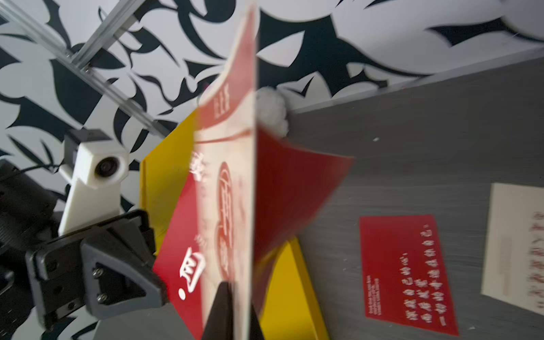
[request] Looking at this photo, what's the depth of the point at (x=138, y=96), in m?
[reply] I'd say 0.738 m.
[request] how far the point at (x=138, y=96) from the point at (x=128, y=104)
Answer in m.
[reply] Around 0.064 m, point to point.
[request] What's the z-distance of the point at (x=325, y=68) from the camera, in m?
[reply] It's about 0.535 m away.
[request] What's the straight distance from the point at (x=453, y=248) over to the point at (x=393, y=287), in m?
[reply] ~0.091 m
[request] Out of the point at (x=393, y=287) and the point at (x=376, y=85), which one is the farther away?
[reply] That would be the point at (x=376, y=85).
